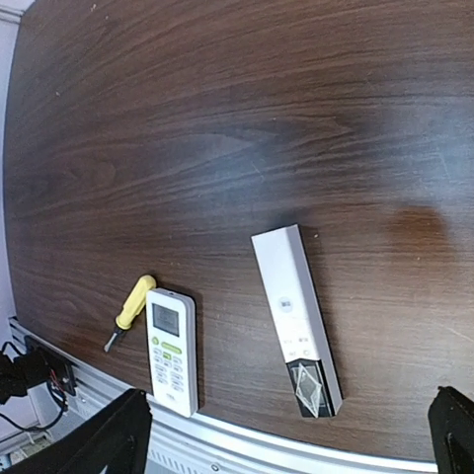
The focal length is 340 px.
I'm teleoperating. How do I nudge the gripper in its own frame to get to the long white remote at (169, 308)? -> 4.4 inches to the left; 3.8 inches down; 7.3 inches forward
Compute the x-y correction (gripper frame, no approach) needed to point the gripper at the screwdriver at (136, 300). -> 6.2 inches to the left; 4.2 inches down
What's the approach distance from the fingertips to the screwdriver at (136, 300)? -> ~8.1 inches
